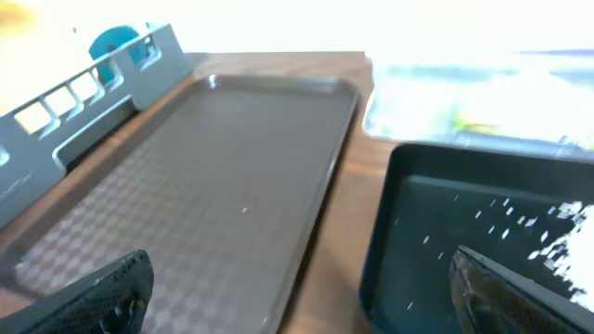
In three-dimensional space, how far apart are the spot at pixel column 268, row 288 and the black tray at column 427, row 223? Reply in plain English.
The segment joining the spot at pixel column 268, row 288 and the black tray at column 427, row 223 has a length of 15.1 centimeters.
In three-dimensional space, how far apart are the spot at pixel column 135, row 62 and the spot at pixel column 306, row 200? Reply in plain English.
The segment joining the spot at pixel column 135, row 62 and the spot at pixel column 306, row 200 has a length of 39.6 centimeters.
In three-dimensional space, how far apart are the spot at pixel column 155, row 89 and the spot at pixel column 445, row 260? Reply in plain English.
The segment joining the spot at pixel column 155, row 89 and the spot at pixel column 445, row 260 has a length of 51.2 centimeters.
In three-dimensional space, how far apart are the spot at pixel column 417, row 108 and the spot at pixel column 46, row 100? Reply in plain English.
The segment joining the spot at pixel column 417, row 108 and the spot at pixel column 46, row 100 has a length of 47.8 centimeters.
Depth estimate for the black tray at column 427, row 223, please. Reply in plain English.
The distance between the lens and the black tray at column 427, row 223 is 27.0 centimeters.
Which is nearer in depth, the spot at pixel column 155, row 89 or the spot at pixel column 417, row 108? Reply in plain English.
In the depth comparison of the spot at pixel column 155, row 89 and the spot at pixel column 417, row 108, the closer one is the spot at pixel column 417, row 108.
